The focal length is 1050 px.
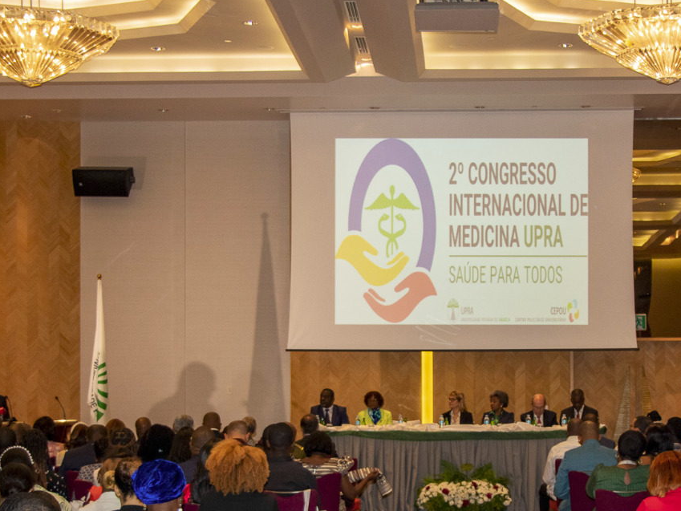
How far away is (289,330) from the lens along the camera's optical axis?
12977 millimetres

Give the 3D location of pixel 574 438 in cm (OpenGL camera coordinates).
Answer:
(199, -156, -872)

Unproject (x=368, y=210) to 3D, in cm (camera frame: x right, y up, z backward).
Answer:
(35, 55, -1294)

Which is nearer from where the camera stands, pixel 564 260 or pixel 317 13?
pixel 317 13

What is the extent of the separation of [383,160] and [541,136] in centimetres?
198

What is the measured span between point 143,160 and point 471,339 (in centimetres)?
506

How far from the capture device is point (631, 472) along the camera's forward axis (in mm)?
6272

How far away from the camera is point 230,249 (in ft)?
46.8

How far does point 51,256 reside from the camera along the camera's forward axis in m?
14.6

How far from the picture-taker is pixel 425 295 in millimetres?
12754

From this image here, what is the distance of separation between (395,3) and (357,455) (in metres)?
4.77

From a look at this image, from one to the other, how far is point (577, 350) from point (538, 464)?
2.87 meters

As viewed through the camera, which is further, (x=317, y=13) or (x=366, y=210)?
(x=366, y=210)

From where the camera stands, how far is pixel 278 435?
694 cm

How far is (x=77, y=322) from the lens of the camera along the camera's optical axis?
14.6 m

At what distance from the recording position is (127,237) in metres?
14.4

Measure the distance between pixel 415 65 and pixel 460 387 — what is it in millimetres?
5163

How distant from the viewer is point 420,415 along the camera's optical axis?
14.5m

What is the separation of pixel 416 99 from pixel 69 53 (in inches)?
176

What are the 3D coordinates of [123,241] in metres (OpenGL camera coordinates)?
(-2.85, 0.17, -14.35)

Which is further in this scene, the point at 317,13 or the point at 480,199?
the point at 480,199
